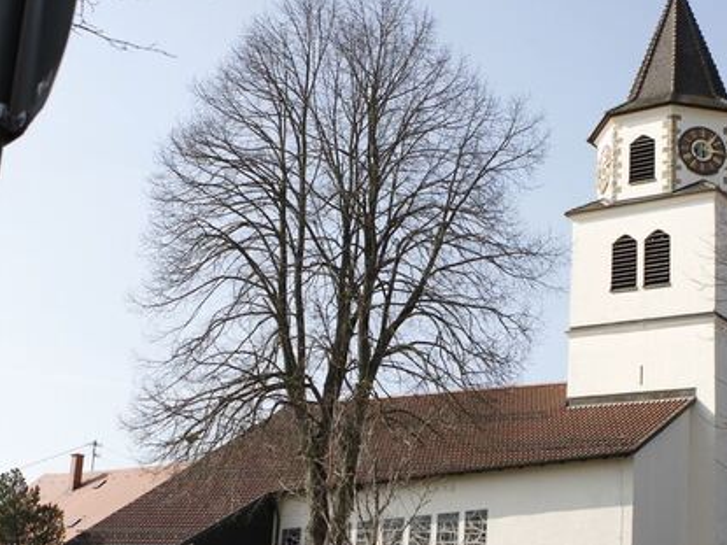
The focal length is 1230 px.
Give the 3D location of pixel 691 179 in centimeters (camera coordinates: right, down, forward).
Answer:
(921, -262, 3414)

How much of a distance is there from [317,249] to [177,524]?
1382 cm

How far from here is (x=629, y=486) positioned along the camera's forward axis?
96.6ft

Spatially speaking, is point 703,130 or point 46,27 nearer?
point 46,27

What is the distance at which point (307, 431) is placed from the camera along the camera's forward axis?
79.3 ft

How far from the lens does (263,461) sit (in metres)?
35.3

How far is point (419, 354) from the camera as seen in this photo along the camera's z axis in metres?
24.1

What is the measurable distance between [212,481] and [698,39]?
66.8 feet

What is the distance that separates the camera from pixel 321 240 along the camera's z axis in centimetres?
2521

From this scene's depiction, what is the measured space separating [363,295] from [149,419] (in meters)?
4.77

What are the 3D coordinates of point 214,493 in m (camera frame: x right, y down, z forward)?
(-4.42, 6.57, 36.98)

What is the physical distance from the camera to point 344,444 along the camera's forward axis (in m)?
19.4

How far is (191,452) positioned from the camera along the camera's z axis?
76.4 ft

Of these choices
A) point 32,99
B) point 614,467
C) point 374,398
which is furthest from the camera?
point 614,467

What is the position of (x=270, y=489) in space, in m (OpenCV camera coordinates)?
(-2.71, 6.36, 36.24)

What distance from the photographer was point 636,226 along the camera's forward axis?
113ft

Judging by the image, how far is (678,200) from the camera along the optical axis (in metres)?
33.6

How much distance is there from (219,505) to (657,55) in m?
18.5

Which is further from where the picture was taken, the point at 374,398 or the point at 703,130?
the point at 703,130

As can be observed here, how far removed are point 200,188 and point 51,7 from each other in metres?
22.8

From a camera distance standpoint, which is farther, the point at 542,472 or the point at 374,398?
the point at 542,472

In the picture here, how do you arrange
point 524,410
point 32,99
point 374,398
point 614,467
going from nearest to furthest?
1. point 32,99
2. point 374,398
3. point 614,467
4. point 524,410

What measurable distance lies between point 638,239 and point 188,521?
1520cm
